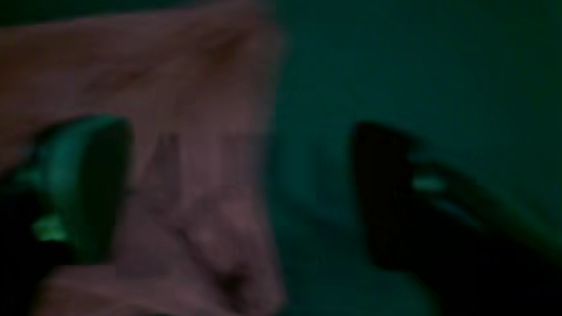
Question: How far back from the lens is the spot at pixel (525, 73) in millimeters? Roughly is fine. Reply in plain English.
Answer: The depth of the spot at pixel (525, 73) is 218 millimetres.

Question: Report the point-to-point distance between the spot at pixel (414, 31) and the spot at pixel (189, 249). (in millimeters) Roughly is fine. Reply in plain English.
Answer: The 3D distance between the spot at pixel (414, 31) and the spot at pixel (189, 249) comes to 180 millimetres.

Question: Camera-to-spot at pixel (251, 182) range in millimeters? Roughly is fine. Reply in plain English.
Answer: The distance from the camera to the spot at pixel (251, 182) comes out to 207 millimetres.

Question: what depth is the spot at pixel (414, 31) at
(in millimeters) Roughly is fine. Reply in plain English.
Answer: The distance from the camera to the spot at pixel (414, 31) comes out to 199 millimetres.

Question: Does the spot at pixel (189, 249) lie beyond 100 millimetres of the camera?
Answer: Yes.

